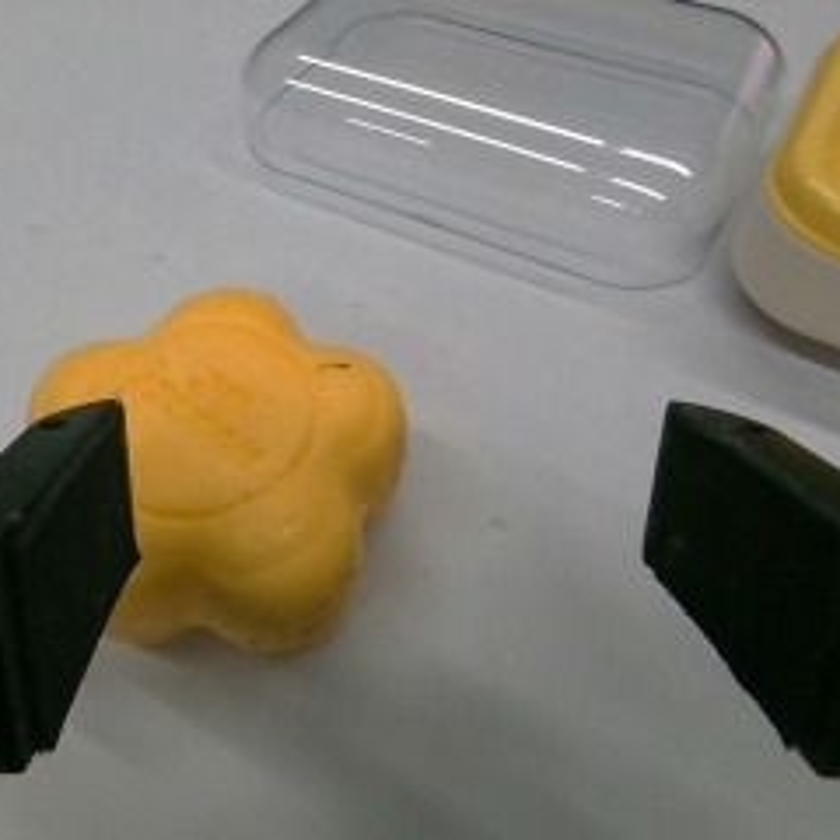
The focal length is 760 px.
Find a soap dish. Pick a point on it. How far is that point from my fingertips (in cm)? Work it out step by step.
Where the fingertips would meet: pixel (383, 478), depth ≈ 11.2 cm
Soap dish: pixel (533, 127), depth ≈ 21.7 cm
Forward = object depth − fingertip depth = 21.7 − 11.2 = 10.5 cm
Right of the fingertips ≈ 5.2 cm
Down from the fingertips ≈ -9.3 cm
Distance = √(forward² + right² + down²) = √(10.5² + 5.2² + (-9.3)²) = 15.0 cm
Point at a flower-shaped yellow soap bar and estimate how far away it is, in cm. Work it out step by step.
Location: (260, 411)
Edges: (180, 307), (302, 646)
Size in pixels = √((302 − 180)² + (646 − 307)²) = 360 px
Actual size ≈ 6.2 cm
Distance = focal length × actual size ÷ size in pixels = 760 × 6.2 ÷ 360 = 13.1 cm
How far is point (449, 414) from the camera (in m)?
0.16
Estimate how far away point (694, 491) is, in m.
0.09
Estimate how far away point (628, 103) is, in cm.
22.3
